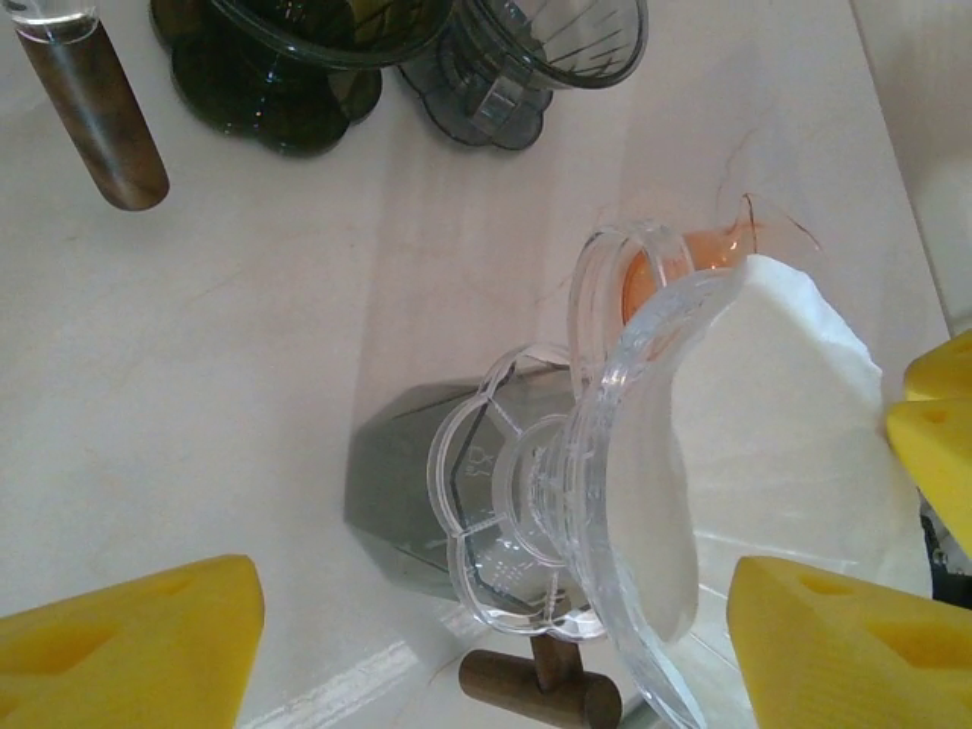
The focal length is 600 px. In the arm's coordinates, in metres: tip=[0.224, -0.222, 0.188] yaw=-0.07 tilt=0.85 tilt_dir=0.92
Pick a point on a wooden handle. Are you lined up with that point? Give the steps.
Wooden handle: at (82, 76)
Where the gripper would land if lowered vertically: (268, 537)
Error right in the picture ≈ -0.074 m
Error up in the picture ≈ 0.126 m
Picture right, in the arm's axes = (cos(yaw), sin(yaw)) = (cos(-0.07), sin(-0.07)) = (0.998, -0.070)
Picture up, in the arm's axes = (-sin(yaw), cos(yaw)) = (0.070, 0.998)
Move = error right * picture right + error up * picture up = -0.074 * (0.998, -0.070) + 0.126 * (0.070, 0.998) = (-0.065, 0.131) m
Target = tip + move = (0.224, -0.222) + (-0.065, 0.131) = (0.159, -0.091) m
Length of the move = sqrt((-0.065)^2 + 0.131^2) = 0.146 m
Lined up (within 0.02 m)? 0.146 >= 0.02, so no
